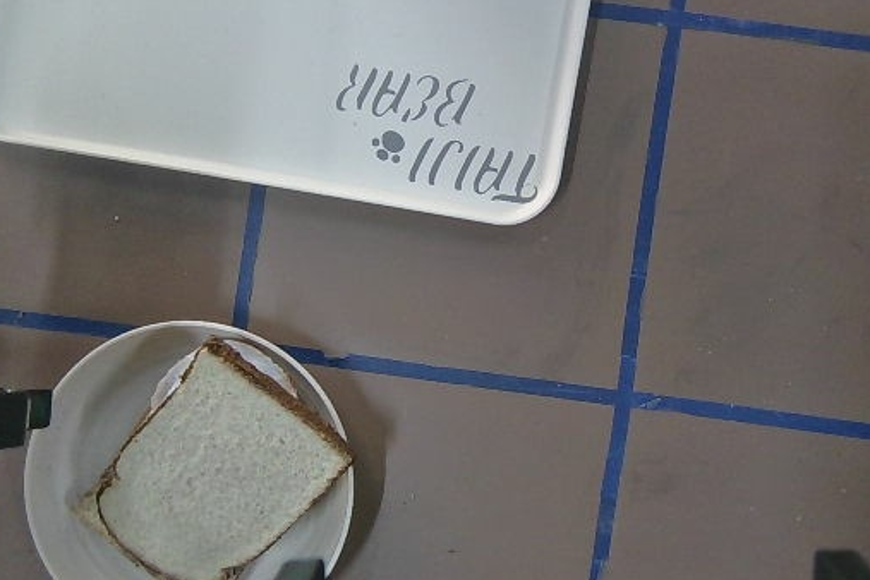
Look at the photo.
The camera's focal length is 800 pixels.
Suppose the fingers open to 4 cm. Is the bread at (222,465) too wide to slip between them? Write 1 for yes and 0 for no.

1

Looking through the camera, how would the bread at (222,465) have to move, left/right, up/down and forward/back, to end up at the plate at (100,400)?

left: 8.8 cm, up: 3.3 cm, forward: 3.3 cm

